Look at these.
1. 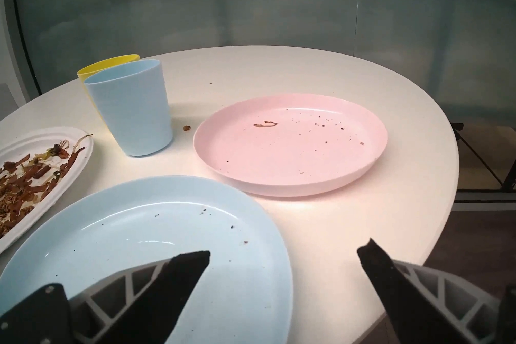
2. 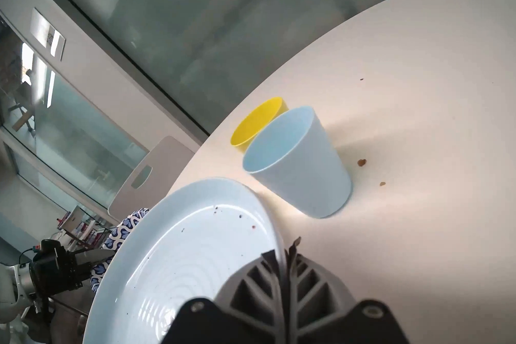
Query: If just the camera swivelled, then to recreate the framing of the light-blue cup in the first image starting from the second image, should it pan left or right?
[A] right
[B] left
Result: A
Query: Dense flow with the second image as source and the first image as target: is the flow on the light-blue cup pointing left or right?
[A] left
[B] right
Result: A
